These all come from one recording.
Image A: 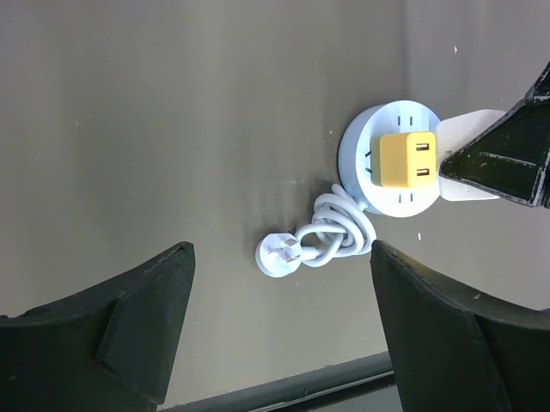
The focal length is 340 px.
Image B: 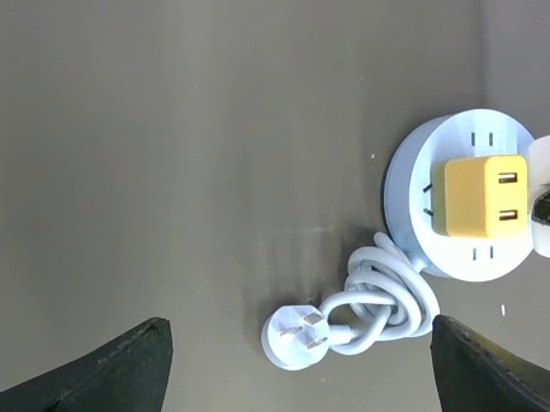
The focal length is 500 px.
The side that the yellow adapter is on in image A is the right.
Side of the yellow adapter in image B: right.
